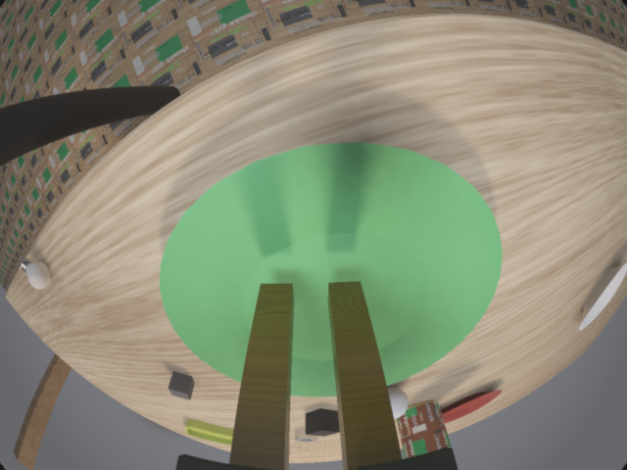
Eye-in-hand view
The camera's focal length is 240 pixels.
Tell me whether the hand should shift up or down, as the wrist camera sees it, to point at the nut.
Down
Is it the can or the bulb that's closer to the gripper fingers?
The bulb
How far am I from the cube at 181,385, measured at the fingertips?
Around 7in
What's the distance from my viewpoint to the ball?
Around 7in
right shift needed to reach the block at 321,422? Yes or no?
Yes
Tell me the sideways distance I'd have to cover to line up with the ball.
Right by 3in
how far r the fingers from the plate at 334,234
Around 1in
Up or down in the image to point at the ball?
Down
